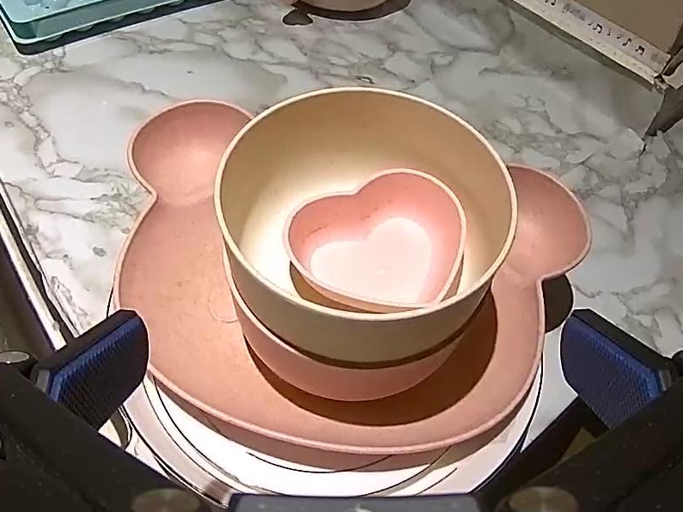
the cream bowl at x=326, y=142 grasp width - 0.112 meters.
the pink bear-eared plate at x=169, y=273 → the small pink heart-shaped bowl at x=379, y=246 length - 0.102 meters.
